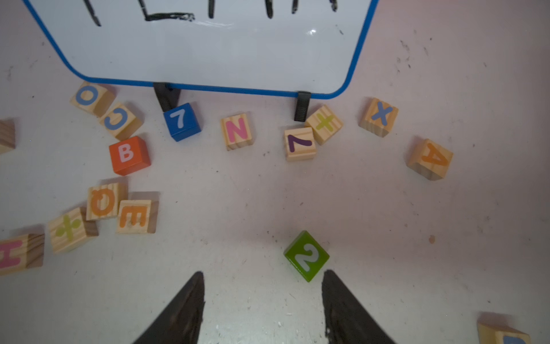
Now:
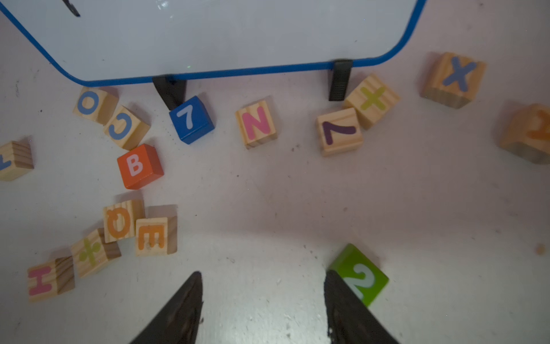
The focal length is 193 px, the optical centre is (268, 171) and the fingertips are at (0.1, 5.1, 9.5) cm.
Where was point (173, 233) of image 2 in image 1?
[154, 215]
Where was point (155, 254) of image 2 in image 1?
[135, 232]
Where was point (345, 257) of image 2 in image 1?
[299, 239]
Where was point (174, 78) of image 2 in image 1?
[171, 86]
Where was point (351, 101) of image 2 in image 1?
[309, 122]
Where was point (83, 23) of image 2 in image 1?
[102, 32]
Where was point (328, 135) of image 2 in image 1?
[291, 145]
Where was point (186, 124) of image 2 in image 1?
[178, 124]
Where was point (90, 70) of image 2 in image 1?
[97, 68]
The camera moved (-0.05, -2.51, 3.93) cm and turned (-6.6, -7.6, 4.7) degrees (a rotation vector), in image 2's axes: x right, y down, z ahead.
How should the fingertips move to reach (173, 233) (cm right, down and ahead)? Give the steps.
Match in image 1: (154, 215)
Lens distortion: small
Without the rotation = (154, 215) rotated by (6.6, 7.6, -4.7) degrees = (191, 197)
Disparity in y = 197 − 233 = -36 px
Pixels from centre = 197 − 171 = 26 px
Depth = (focal length × move down − pixels from centre × move ahead) / disparity = (193 × (-2.51) − 26 × 3.93) / (-36) = (-484.43 − 102.18) / (-36) = -586.61 / (-36) = 16.3 cm
Right of the camera ≈ -8.0 cm
Down from the camera ≈ 4.8 cm
From the fingertips = (right, down, depth) − fingertips = (-8.0, 4.8, 16.3) − (0.1, 5.1, 9.5) = (-8.1, -0.3, 6.8) cm
Would the fingertips close on that exact spot? no
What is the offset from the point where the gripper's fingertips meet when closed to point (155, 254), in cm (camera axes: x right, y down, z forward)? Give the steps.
Match in image 1: (135, 232)
Lens distortion: small
Without the rotation = (135, 232) rotated by (6.6, 7.6, -4.7) degrees = (177, 213)
Disparity in y = 213 − 254 = -41 px
Pixels from centre = 213 − 171 = 42 px
Depth = (focal length × move down − pixels from centre × move ahead) / disparity = (193 × (-2.51) − 42 × 3.93) / (-41) = (-484.43 − 165.06) / (-41) = -649.49 / (-41) = 15.8 cm
Right of the camera ≈ -9.2 cm
Down from the camera ≈ 6.3 cm
From the fingertips = (right, down, depth) − fingertips = (-9.2, 6.3, 15.8) − (0.1, 5.1, 9.5) = (-9.3, 1.2, 6.3) cm
Would the fingertips close on that exact spot? no
